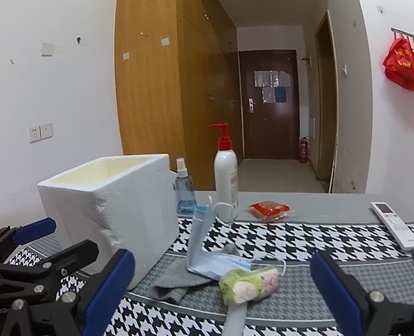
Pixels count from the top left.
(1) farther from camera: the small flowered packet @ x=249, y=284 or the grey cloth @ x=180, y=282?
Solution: grey cloth
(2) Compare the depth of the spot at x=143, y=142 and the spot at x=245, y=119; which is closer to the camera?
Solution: spot at x=143, y=142
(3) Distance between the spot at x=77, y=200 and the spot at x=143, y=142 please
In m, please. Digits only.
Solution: 1.479
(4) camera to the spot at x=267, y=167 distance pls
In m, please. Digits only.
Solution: 3.355
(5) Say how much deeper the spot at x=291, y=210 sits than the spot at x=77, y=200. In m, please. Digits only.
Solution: 0.219
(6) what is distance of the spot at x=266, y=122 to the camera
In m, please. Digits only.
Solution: 3.706
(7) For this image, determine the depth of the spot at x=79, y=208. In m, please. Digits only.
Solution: 0.237
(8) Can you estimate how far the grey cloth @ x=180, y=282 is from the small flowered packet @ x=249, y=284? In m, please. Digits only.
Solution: 0.095
